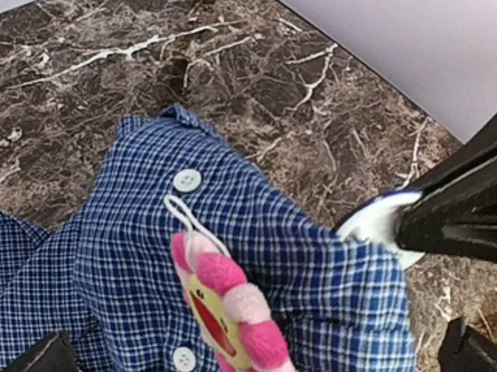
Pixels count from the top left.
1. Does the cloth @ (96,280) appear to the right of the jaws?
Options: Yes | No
No
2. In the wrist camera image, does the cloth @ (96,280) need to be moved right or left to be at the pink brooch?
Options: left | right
right
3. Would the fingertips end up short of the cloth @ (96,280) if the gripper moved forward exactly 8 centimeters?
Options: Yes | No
Yes
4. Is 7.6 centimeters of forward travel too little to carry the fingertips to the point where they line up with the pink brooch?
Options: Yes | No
No
